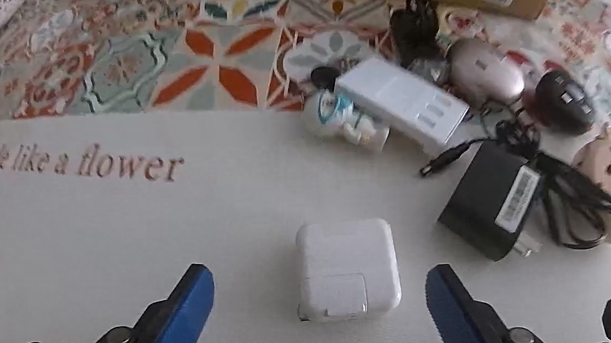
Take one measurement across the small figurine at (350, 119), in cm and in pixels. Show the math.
Real size: about 4.9 cm
Edges: (304, 108), (389, 130)
Size in pixels = sqrt((389 - 304)^2 + (130 - 108)^2) = 88 px
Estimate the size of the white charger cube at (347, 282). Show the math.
Real size: about 4.3 cm
Edges: (343, 221), (350, 319)
Size in pixels = sqrt((350 - 343)^2 + (319 - 221)^2) = 98 px
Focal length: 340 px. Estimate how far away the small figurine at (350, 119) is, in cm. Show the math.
Distance = focal length * real size / size in pixels = 340 * 4.9 / 88 = 18.9 cm
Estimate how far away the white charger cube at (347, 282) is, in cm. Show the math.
Distance = focal length * real size / size in pixels = 340 * 4.3 / 98 = 14.9 cm
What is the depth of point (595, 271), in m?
0.16
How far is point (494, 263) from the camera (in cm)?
16.5
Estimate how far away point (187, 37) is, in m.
0.26
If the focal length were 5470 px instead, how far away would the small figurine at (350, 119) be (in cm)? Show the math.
Distance = focal length * real size / size in pixels = 5470 * 4.9 / 88 = 304.6 cm
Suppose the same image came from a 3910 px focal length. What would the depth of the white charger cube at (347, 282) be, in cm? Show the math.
Distance = focal length * real size / size in pixels = 3910 * 4.3 / 98 = 171.6 cm
